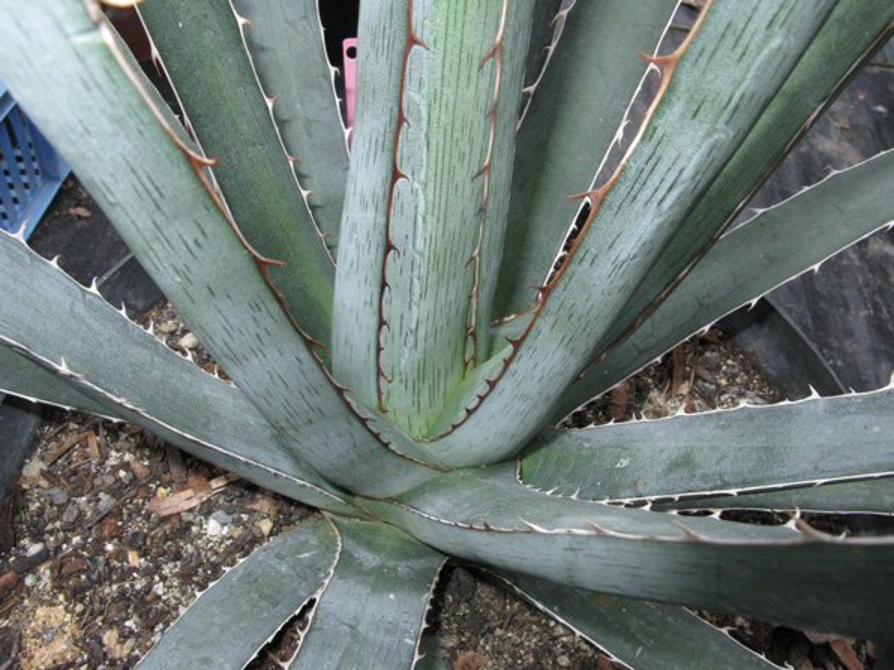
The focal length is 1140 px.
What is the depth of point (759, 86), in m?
0.581
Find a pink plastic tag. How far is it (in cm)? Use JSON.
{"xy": [350, 75], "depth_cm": 97.5}
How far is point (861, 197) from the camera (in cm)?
83.1
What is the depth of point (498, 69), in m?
0.655
